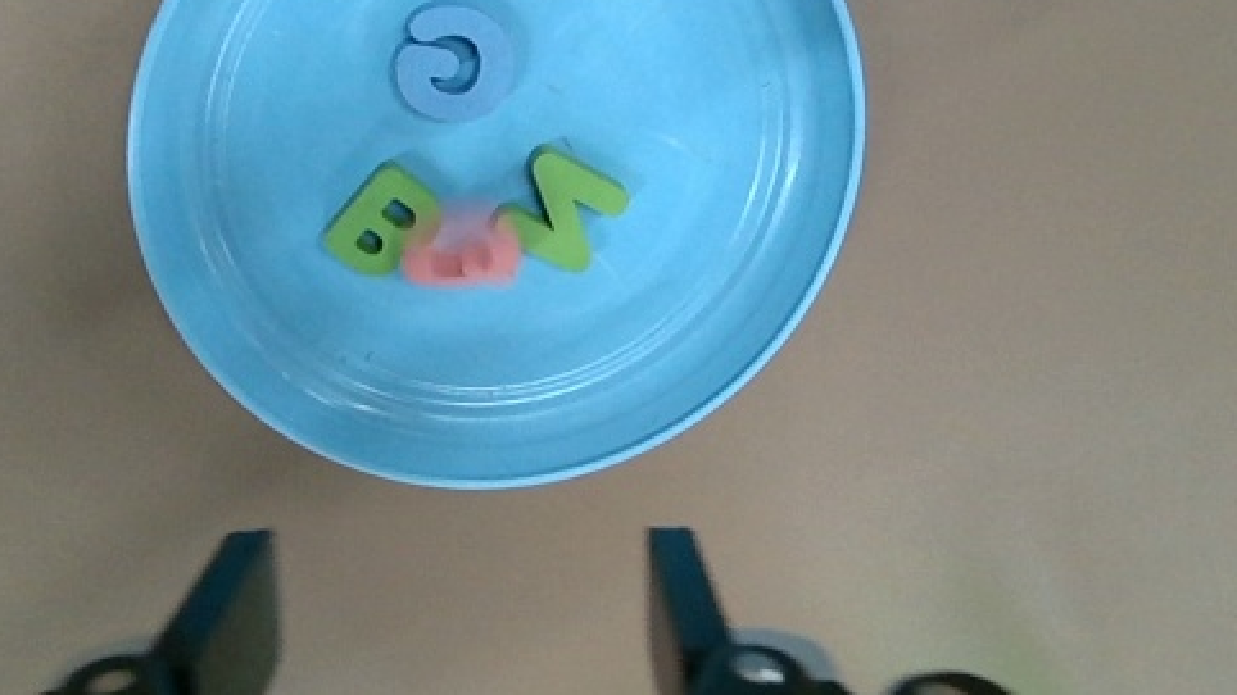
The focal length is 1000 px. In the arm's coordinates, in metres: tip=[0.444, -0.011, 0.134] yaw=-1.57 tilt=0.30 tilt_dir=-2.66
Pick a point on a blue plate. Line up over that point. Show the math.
Blue plate: pixel (658, 1)
Where the gripper would land: (416, 257)
Offset right in the image ≈ 0.070 m
Offset up in the image ≈ 0.068 m
Image right, in the arm's axes = (cos(yaw), sin(yaw)) = (cos(-1.57), sin(-1.57)) = (0.001, -1.000)
Image up, in the arm's axes = (-sin(yaw), cos(yaw)) = (1.000, 0.001)
Move = offset right × image right + offset up × image up = 0.070 × (0.001, -1.000) + 0.068 × (1.000, 0.001) = (0.068, -0.070) m
Target = tip + move = (0.444, -0.011) + (0.068, -0.070) = (0.512, -0.081) m
Length of the move = √(0.068² + (-0.070)²) = 0.098 m
Already lined up (within 0.02 m)? 0.098 ≥ 0.02, so no
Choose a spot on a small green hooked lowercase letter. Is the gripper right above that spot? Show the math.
Small green hooked lowercase letter: pixel (368, 234)
Where the gripper would land: (416, 257)
Offset right in the image ≈ -0.013 m
Offset up in the image ≈ 0.006 m
Image right, in the arm's axes = (cos(yaw), sin(yaw)) = (cos(-1.57), sin(-1.57)) = (0.001, -1.000)
Image up, in the arm's axes = (-sin(yaw), cos(yaw)) = (1.000, 0.001)
Move = offset right × image right + offset up × image up = -0.013 × (0.001, -1.000) + 0.006 × (1.000, 0.001) = (0.006, 0.013) m
Target = tip + move = (0.444, -0.011) + (0.006, 0.013) = (0.450, 0.002) m
Length of the move = √(0.006² + 0.013²) = 0.014 m
Lined up (within 0.02 m)? 0.014 < 0.02, so yes
